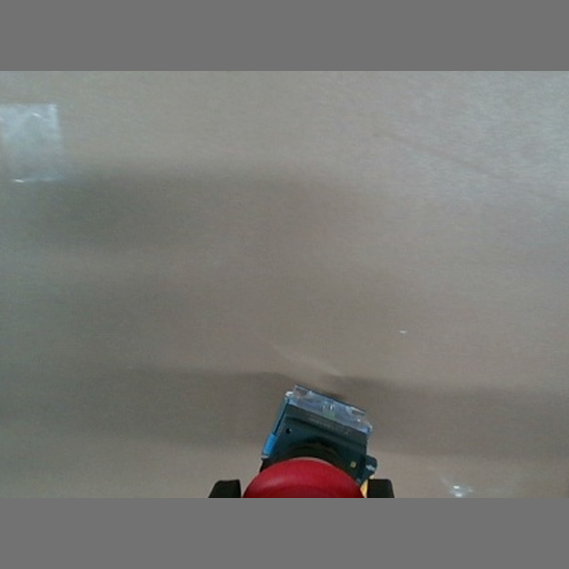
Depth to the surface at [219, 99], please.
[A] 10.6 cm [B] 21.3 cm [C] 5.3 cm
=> B
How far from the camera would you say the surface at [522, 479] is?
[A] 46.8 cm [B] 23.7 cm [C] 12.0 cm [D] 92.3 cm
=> B
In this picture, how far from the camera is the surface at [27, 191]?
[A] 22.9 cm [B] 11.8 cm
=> A
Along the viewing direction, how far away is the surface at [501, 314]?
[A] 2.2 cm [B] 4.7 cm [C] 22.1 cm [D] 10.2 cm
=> C
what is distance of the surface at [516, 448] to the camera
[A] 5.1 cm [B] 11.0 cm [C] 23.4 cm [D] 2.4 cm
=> C
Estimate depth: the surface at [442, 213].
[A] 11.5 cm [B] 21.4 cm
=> B
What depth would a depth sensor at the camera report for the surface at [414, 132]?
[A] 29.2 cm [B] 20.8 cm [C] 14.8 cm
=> B
